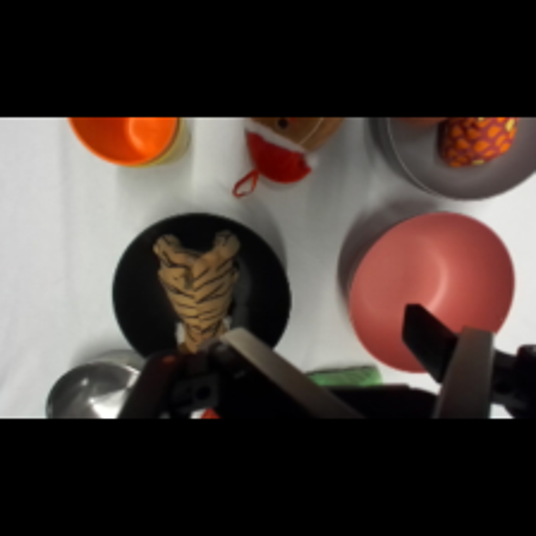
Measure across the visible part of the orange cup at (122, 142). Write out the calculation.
True size ≈ 7.7 cm
Opposite edges: (82, 142), (175, 142)
Size in the image = 175 - 82 = 93 px
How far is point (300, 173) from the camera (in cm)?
31.6
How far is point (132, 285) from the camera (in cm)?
30.7
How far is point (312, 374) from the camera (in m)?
0.384
